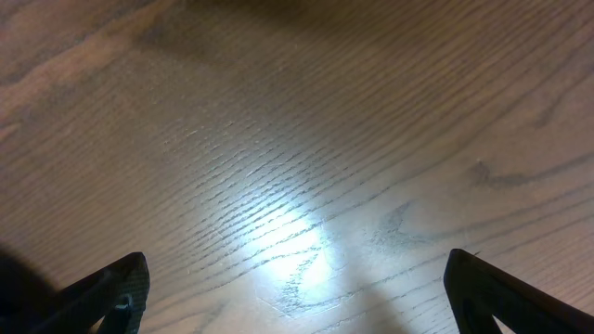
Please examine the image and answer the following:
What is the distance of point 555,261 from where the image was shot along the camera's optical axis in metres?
0.23

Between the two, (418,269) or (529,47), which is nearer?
(529,47)

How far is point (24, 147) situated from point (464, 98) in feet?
0.93

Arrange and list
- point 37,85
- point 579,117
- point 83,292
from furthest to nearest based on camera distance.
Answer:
point 579,117 → point 37,85 → point 83,292

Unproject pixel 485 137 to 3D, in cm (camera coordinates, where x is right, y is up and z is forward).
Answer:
(12.9, 1.9, 20.1)

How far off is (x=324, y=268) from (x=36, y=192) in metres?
0.20

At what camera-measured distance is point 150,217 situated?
20.7 centimetres

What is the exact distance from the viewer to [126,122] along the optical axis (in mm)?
187

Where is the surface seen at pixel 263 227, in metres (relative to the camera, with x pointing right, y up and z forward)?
(-0.022, -0.044, 0.213)

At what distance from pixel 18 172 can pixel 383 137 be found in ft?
0.78

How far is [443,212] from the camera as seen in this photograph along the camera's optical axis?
21.7cm

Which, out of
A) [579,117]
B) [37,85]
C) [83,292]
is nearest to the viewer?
[83,292]

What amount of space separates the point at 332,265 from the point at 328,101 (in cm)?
12.1

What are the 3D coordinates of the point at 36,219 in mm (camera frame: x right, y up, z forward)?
(-176, -37, 204)

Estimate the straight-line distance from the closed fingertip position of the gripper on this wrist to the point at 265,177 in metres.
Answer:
0.11

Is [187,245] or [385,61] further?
[187,245]

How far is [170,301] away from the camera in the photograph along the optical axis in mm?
228

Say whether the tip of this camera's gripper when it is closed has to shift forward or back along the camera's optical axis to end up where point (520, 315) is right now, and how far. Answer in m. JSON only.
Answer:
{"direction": "back", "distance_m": 0.031}

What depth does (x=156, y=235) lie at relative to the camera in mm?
211

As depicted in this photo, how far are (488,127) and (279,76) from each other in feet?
0.47

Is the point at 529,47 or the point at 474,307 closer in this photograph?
the point at 474,307

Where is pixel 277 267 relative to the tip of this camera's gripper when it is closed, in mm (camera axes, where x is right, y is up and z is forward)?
(-13, -41, 129)

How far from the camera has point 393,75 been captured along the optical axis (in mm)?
186

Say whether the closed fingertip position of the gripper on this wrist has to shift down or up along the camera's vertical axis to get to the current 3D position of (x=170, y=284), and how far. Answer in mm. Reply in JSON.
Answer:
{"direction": "down", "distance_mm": 54}

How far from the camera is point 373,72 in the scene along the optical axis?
185 mm

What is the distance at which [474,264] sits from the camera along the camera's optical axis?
8.3 centimetres

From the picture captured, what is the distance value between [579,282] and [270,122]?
0.917ft
